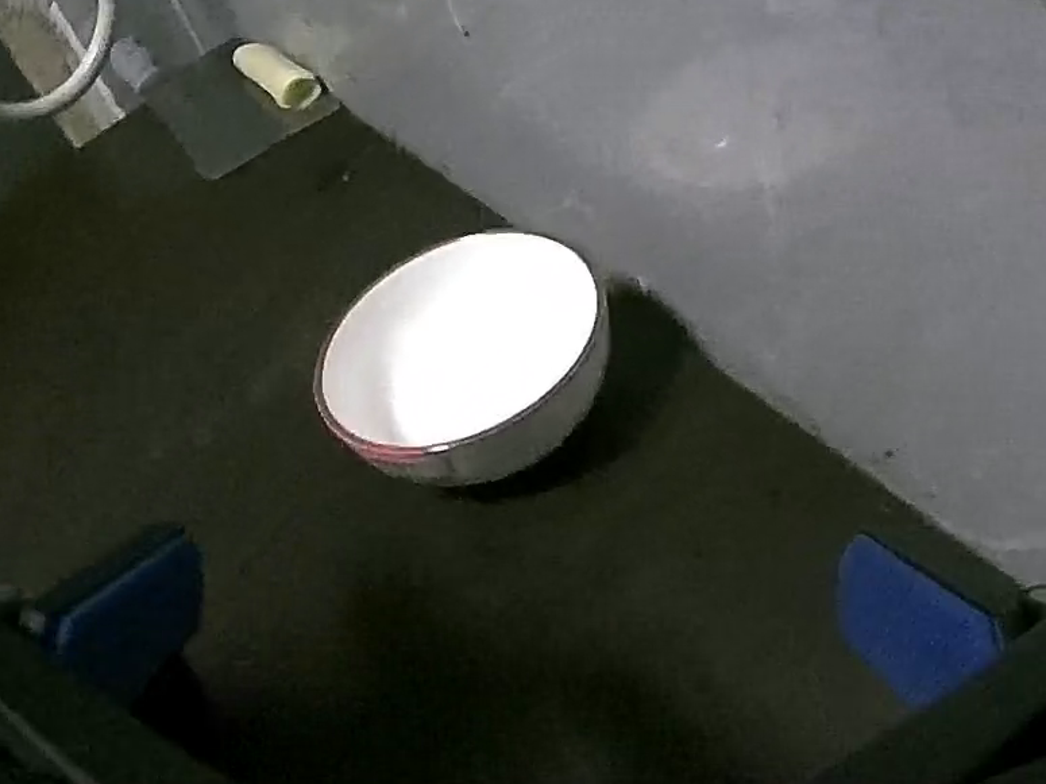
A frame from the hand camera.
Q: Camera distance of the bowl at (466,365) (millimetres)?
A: 275
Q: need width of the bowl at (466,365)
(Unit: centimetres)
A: 8.4
